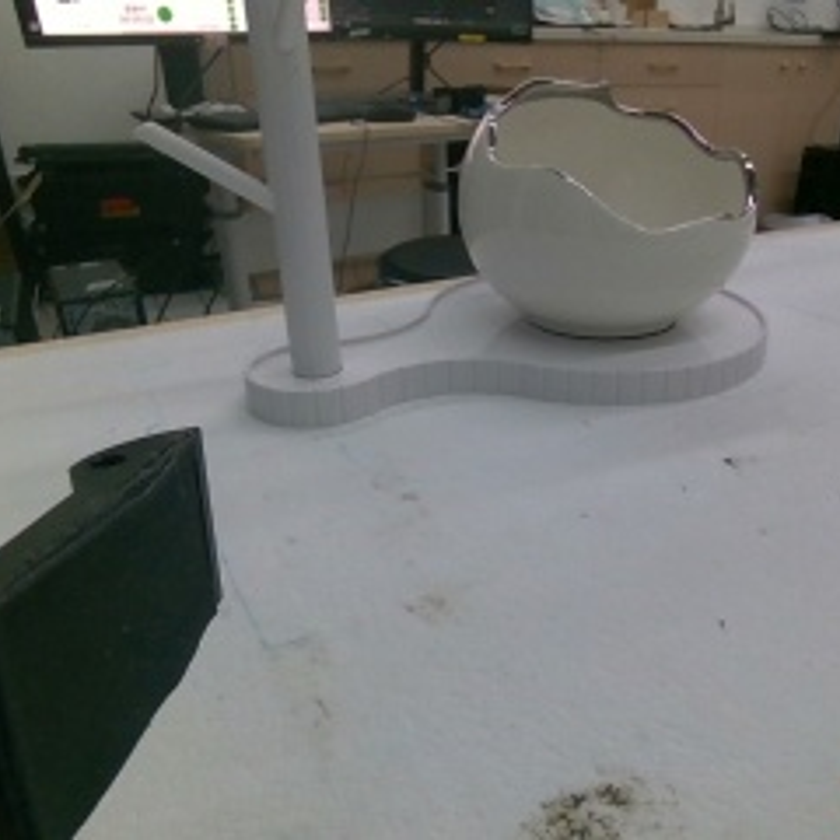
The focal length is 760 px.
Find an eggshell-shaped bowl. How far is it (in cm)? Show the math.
Pixel: (610, 250)
Edge pixels: (467, 161), (731, 274)
Size in pixels = √((731 - 467)² + (274 - 161)²) = 287 px
Real size ≈ 12.4 cm
Depth = focal length · real size / size in pixels = 760 · 12.4 / 287 = 32.8 cm
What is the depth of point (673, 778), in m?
0.154
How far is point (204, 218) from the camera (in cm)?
221.4
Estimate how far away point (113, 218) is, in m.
2.252
